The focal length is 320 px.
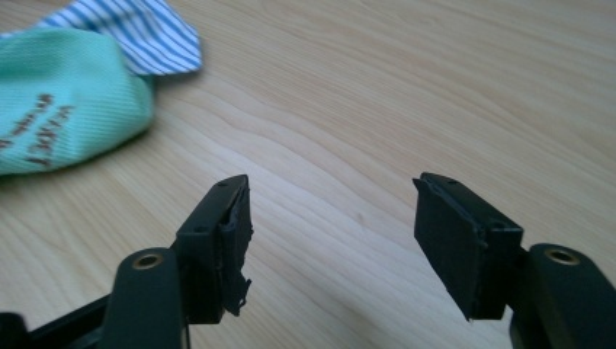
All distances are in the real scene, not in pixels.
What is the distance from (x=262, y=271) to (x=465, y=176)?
0.402ft

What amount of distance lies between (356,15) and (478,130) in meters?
0.15

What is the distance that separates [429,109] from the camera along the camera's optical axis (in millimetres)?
209

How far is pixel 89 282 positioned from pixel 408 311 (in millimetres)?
144

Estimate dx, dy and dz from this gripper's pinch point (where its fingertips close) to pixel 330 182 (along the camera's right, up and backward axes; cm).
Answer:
(0.4, 0.2, -6.3)

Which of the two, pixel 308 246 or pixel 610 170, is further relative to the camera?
pixel 610 170

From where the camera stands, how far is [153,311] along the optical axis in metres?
0.05

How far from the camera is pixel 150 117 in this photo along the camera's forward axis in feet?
0.62

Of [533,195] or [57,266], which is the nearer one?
[57,266]

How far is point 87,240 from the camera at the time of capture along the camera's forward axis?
0.503 ft

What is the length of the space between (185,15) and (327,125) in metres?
0.18

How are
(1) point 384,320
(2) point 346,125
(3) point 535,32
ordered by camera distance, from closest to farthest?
(1) point 384,320 < (2) point 346,125 < (3) point 535,32

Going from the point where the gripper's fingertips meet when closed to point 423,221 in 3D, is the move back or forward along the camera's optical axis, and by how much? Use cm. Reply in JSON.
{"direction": "back", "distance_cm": 1.8}

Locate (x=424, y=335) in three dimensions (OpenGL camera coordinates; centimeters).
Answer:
(5.0, -6.8, -13.3)

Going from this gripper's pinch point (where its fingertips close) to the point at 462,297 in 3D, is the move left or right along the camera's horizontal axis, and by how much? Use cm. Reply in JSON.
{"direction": "right", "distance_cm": 2.9}

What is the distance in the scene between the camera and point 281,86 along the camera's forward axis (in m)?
0.22

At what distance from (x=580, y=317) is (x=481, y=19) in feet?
0.96

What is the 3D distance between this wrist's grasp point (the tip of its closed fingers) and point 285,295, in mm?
59

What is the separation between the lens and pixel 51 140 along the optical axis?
17.1cm

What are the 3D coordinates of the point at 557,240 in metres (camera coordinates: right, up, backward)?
(0.125, -0.033, -0.157)

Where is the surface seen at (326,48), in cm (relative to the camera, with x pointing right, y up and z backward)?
(1.5, 9.8, -24.6)

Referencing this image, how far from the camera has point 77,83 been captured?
7.56 inches

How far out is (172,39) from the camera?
0.747 feet

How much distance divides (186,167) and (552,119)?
231mm

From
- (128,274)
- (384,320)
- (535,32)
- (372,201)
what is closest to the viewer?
(128,274)

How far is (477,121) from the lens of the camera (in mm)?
202

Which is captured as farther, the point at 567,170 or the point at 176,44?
the point at 176,44
